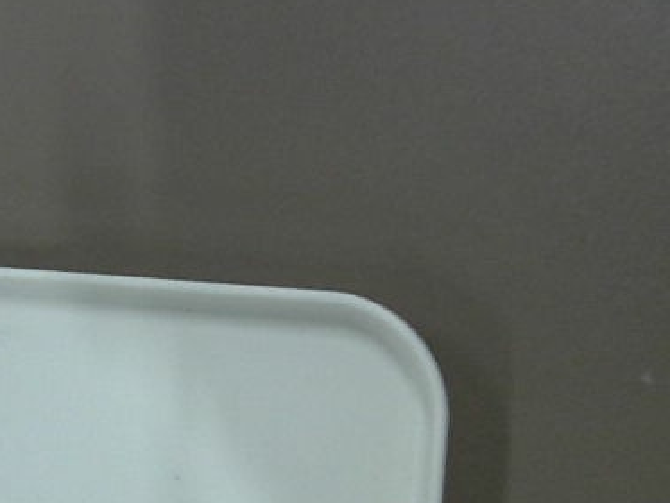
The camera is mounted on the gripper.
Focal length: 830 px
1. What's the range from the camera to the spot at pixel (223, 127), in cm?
It's 25.6 centimetres away.
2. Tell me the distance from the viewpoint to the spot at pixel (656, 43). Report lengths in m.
I'd say 0.229 metres.
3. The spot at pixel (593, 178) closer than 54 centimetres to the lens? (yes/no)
yes
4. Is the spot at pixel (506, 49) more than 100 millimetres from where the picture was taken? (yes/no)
yes
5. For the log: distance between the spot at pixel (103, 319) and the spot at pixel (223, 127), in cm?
The distance is about 7.3 centimetres.
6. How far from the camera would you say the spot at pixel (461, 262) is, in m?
Close to 0.239 metres.
